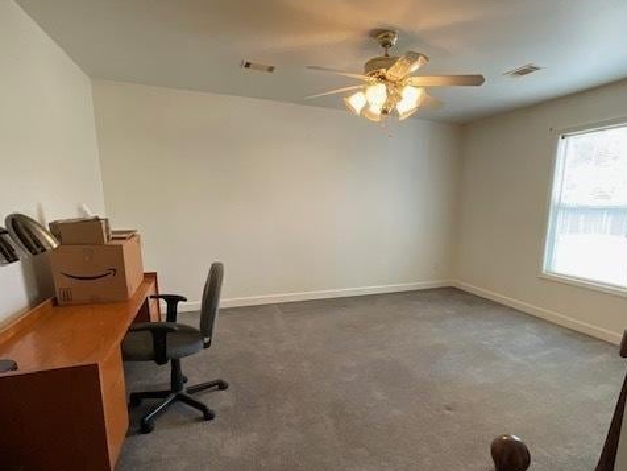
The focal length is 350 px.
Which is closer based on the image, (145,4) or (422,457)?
(422,457)

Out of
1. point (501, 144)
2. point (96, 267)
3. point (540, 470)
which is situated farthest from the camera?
point (501, 144)

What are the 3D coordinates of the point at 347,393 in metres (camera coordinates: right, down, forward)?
(0.26, 1.16, 2.48)

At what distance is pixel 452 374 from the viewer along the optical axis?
8.90 feet

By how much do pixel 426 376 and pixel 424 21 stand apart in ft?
8.39

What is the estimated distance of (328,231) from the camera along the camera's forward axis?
4827 mm

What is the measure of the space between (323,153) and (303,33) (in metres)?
2.10

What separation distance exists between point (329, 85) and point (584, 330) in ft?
12.3

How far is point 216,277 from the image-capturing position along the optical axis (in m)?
2.24

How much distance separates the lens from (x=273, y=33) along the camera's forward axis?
2674mm

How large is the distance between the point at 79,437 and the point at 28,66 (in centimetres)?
234

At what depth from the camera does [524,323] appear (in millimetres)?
3802

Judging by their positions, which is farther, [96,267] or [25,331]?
[96,267]

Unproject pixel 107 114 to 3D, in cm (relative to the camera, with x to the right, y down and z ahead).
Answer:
(-207, -121, 395)

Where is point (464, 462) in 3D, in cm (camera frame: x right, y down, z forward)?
(83, 124, 176)

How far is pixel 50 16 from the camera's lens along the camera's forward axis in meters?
2.62

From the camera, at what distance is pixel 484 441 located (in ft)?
6.29

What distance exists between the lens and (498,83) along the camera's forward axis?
137 inches

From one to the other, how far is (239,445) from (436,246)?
14.1 feet

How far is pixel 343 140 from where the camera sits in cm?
477

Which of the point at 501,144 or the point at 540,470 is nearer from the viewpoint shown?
the point at 540,470

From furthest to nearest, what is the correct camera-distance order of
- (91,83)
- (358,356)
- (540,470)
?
(91,83) → (358,356) → (540,470)

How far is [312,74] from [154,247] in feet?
8.38
